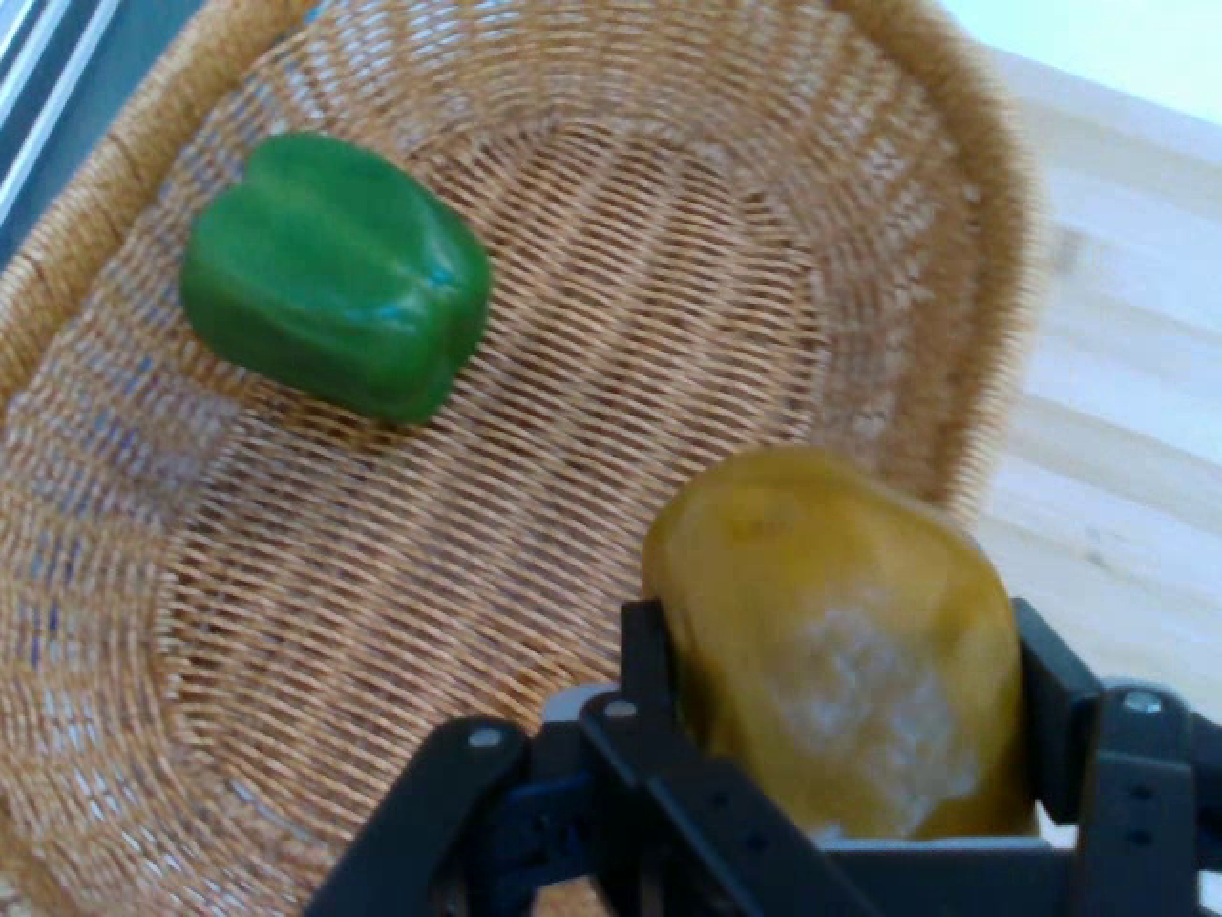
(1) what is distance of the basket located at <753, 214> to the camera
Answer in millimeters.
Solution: 400 millimeters
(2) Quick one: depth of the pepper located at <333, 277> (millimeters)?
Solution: 318 millimeters
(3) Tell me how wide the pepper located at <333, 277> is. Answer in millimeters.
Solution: 85 millimeters
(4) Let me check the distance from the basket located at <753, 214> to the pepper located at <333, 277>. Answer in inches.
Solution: 6.1 inches
